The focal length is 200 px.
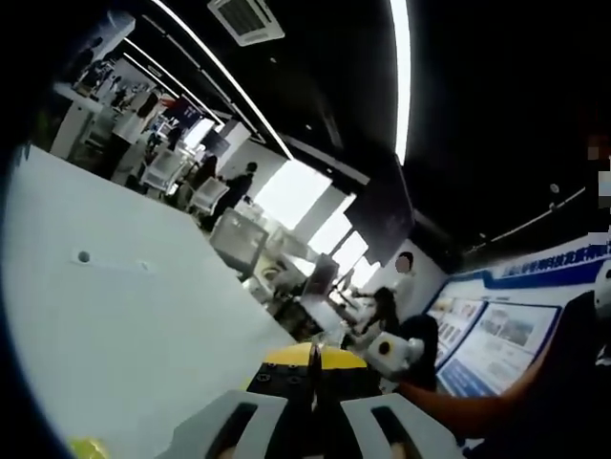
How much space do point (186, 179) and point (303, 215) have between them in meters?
3.000

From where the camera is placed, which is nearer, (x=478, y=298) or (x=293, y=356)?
(x=293, y=356)

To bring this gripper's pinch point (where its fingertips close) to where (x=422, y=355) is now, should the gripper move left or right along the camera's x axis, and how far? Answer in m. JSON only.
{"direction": "right", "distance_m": 0.176}

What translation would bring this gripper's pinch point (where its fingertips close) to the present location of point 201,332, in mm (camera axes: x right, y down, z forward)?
(-295, 164, 312)

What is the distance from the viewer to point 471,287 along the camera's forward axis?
2411 millimetres

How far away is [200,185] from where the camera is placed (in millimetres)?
2543

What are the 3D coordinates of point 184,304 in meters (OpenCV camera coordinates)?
(-0.370, 0.154, 0.470)

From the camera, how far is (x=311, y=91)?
2.492m

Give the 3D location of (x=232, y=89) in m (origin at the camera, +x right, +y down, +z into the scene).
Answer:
(-2.053, -3.946, 3.481)

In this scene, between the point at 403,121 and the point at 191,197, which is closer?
the point at 403,121

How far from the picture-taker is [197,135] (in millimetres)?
5292

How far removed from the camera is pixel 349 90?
2.082m

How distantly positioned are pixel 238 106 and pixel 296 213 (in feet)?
11.677

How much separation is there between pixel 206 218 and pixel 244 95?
256.1 centimetres

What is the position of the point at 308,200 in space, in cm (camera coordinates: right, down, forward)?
(-18.2, -128.4, 515.8)

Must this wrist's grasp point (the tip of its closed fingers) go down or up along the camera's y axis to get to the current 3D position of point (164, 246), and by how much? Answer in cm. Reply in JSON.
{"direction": "up", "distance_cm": 6.4}

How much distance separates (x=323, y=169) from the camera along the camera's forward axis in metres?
5.162

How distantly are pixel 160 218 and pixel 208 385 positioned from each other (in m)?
0.785

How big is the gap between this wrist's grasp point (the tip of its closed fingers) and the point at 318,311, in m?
0.857

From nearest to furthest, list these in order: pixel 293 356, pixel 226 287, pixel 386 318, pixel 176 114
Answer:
pixel 293 356 → pixel 226 287 → pixel 386 318 → pixel 176 114

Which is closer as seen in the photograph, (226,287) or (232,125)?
(226,287)

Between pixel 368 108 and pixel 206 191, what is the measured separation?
2.600m

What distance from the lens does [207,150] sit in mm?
2868

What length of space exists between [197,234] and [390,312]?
1.483m

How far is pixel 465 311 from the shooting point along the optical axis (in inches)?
83.26

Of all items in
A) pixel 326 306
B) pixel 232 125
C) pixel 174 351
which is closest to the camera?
pixel 174 351

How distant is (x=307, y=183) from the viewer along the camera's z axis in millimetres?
5267
